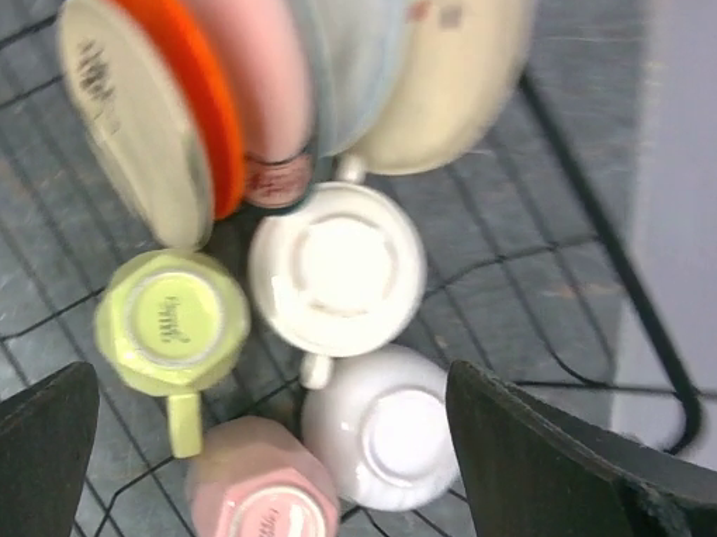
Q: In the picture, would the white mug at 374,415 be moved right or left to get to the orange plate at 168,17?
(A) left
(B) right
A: A
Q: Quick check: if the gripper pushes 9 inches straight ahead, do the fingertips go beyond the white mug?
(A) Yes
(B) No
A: A
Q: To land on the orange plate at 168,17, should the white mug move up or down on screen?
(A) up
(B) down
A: A
